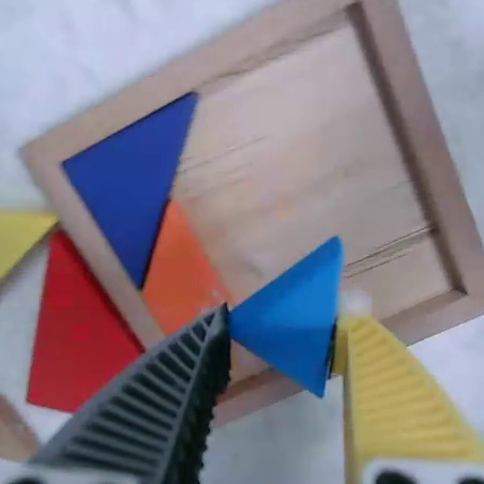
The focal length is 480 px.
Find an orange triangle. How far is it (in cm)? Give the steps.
Location: (181, 282)
Opposite edges: (146, 280), (204, 248)
Size in pixels = sqrt((204 - 146)**2 + (280 - 248)**2) = 66 px
Real size ~ 2.4 cm
Distance = focal length * real size / size in pixels = 480 * 2.4 / 66 = 17.5 cm
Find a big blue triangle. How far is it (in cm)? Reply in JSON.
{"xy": [134, 178], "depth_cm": 16.2}
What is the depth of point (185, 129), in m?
0.16
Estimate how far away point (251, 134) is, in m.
0.16
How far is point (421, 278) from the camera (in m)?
0.17
